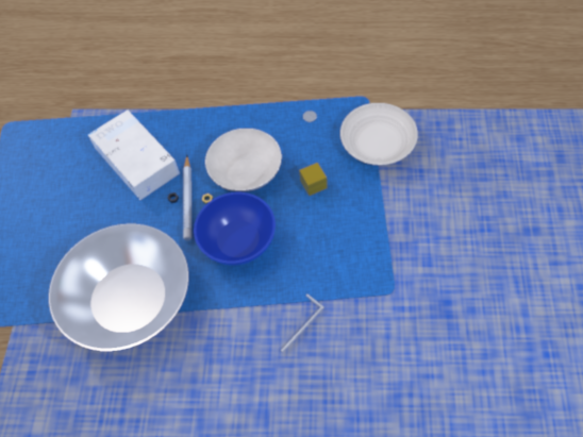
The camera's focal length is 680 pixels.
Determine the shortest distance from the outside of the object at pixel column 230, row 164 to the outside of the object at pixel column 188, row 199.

1.2 inches.

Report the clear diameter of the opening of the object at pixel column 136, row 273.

6.4 inches.

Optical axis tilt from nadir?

31 deg.

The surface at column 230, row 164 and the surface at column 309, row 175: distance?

4.8 inches.

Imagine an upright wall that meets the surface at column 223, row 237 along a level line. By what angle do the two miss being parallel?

89 deg.

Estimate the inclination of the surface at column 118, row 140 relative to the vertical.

90 deg.

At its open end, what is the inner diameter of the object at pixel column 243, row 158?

4.0 inches.

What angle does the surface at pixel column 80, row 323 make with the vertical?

47 deg.

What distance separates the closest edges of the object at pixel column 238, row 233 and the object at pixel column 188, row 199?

0.7 inches.

